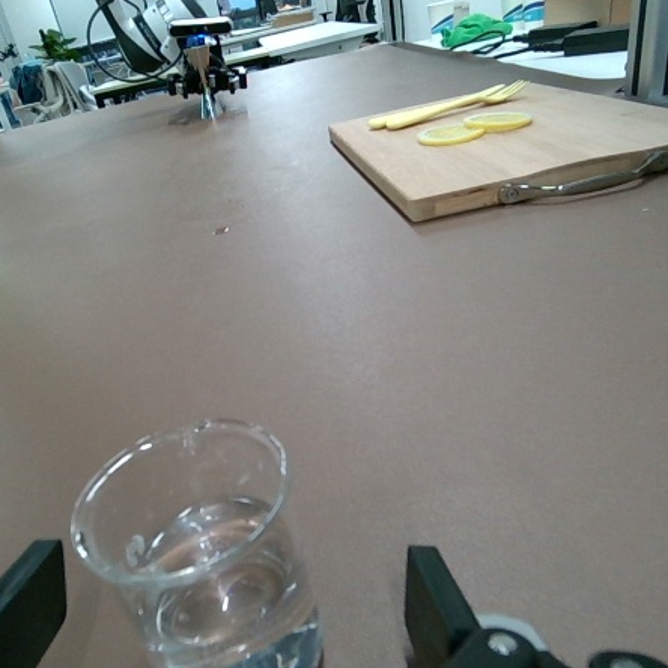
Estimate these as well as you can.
Where does the wooden cutting board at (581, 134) sit laterally compared with the fingertips? A rough figure will do. Say it as you would aloud. -> Twenty-five centimetres right.
How far must I push the gripper forward so the fingertips line up with the wooden cutting board? A rough figure will do. Say it as you would aloud. -> Thirty centimetres.
